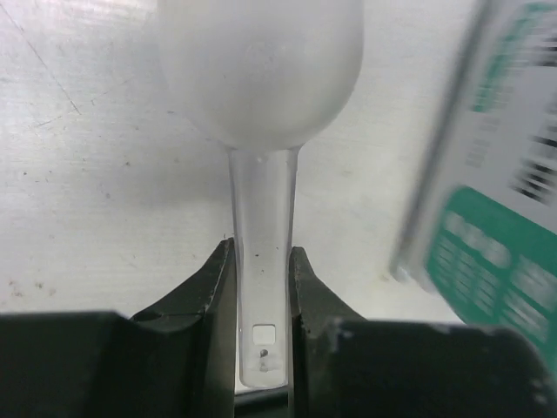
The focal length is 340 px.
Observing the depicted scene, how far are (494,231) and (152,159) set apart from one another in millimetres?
179

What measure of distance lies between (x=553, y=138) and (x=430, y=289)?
133 mm

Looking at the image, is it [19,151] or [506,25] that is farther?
[506,25]

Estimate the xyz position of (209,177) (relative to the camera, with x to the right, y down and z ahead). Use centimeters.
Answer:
(-3.7, -2.0, 19.0)

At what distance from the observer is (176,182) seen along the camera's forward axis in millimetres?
185

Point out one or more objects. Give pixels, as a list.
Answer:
- scoop (260, 70)

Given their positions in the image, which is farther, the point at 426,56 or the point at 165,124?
the point at 426,56

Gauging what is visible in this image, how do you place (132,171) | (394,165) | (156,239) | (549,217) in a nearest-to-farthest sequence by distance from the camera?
1. (549,217)
2. (132,171)
3. (156,239)
4. (394,165)

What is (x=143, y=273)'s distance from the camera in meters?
0.203

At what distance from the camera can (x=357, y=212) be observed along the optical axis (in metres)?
0.236

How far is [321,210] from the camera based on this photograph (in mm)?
225

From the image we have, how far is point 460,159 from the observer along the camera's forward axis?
0.198 meters

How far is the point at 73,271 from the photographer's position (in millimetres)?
188

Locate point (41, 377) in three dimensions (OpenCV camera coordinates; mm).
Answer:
(-21, 15, 30)

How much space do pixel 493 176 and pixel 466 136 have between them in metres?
0.033

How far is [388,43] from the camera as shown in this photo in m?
0.191

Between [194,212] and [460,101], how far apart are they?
17.4 cm

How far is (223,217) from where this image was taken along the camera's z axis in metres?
0.204
